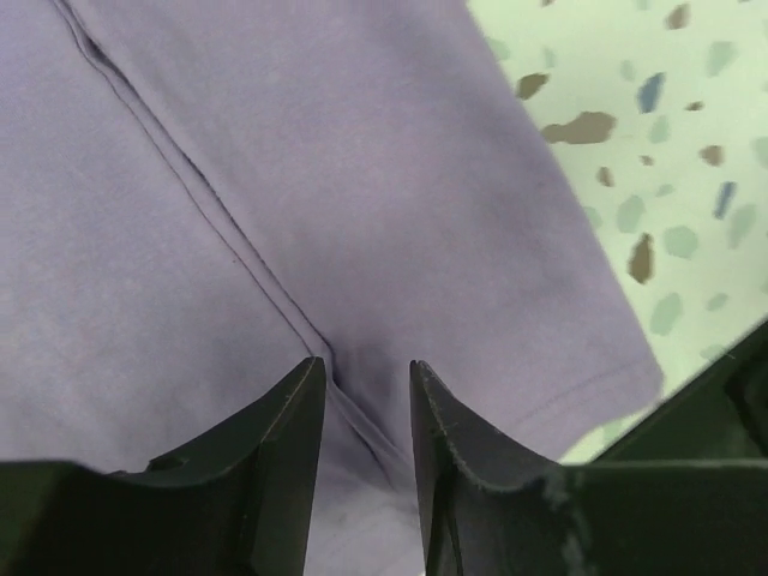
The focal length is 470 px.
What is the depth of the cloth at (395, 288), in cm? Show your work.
Actual size ≈ 21.7 cm
Opposite edges: (7, 288), (619, 288)
Apparent size = 619 − 7 = 612 px
Distance = focal length × actual size ÷ apparent size = 470 × 21.7 ÷ 612 = 16.7 cm
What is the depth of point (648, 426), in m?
0.206
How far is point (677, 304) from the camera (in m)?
0.200
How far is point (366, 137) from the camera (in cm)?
15.9
